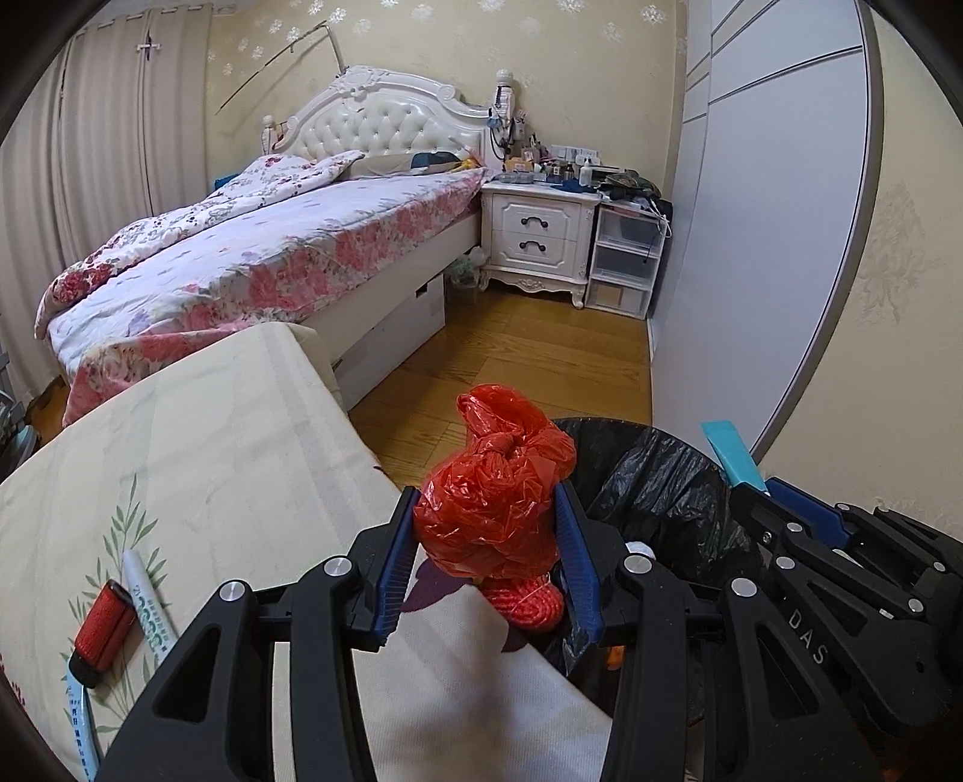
<question>The red plastic bag seen at [483, 511] or the floral cloth seen at [278, 261], which one's closer?</question>
<answer>The red plastic bag.</answer>
<question>narrower than 9 centimetres, the red plastic bag seen at [483, 511]? (Y/N)</question>
<answer>Y.</answer>
